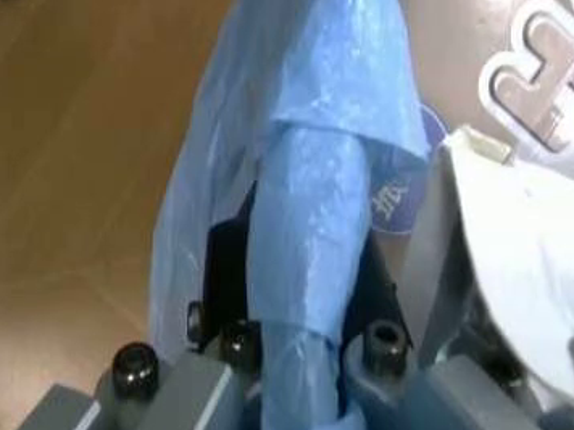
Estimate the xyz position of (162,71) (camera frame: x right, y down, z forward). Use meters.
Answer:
(-0.213, -0.182, 0.874)

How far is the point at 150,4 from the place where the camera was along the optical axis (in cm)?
89.5

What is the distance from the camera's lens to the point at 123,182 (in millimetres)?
818

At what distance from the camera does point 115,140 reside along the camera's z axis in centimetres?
82.9

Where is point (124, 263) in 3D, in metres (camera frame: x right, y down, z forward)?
(-0.251, 0.056, 0.794)

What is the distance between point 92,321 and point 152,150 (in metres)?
0.22

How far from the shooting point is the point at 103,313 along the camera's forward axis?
77.1 centimetres

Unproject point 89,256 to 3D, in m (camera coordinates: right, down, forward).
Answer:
(-0.303, 0.048, 0.782)

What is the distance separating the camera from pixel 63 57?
835mm

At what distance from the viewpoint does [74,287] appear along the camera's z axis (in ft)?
2.52

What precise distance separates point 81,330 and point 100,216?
135mm

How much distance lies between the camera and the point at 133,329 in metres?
0.78

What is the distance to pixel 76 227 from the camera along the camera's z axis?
0.79 metres

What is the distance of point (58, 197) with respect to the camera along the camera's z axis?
2.585ft
